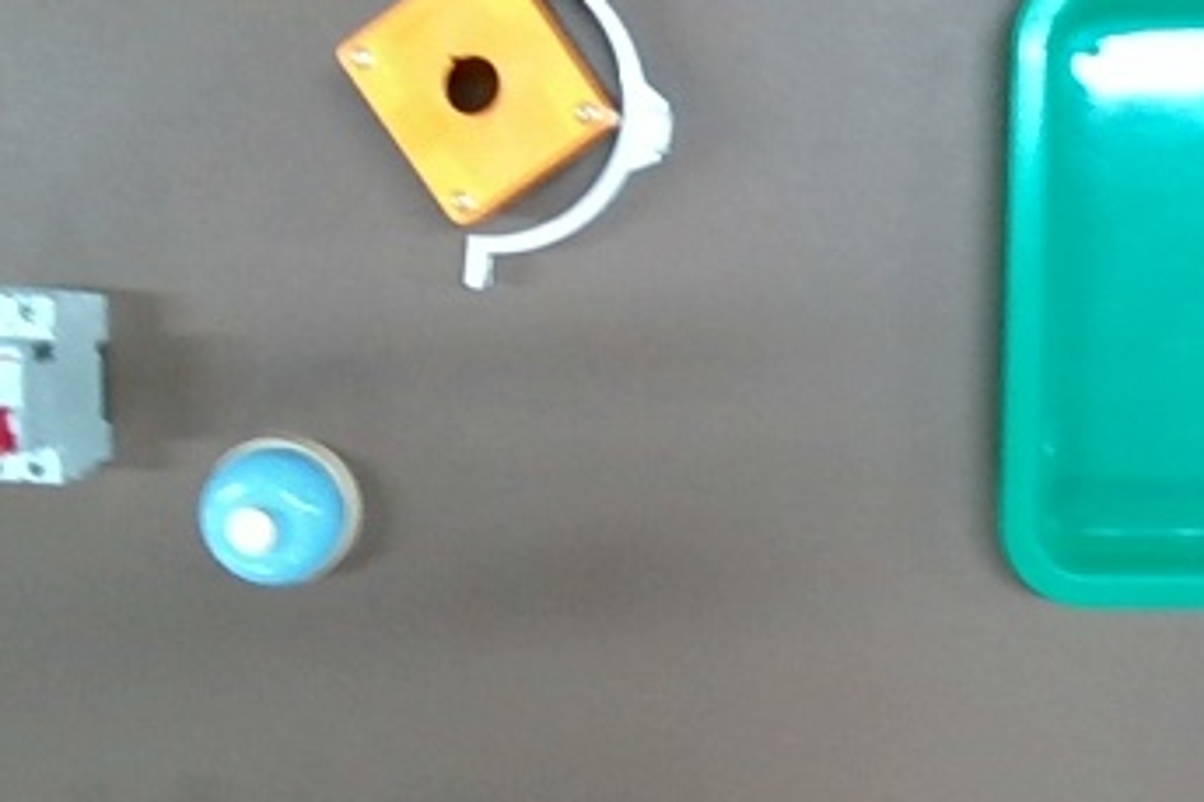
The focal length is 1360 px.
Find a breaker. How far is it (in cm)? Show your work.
Pixel: (22, 418)
Endpoints: (21, 288), (21, 481)
Size in the image = 481 - 288 = 193 px
True size ≈ 7.8 cm
Distance = focal length · true size / size in the image = 1360 · 7.8 / 193 = 55.0 cm
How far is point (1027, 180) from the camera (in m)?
0.54
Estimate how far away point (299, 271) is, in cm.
58.0
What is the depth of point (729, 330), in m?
0.58
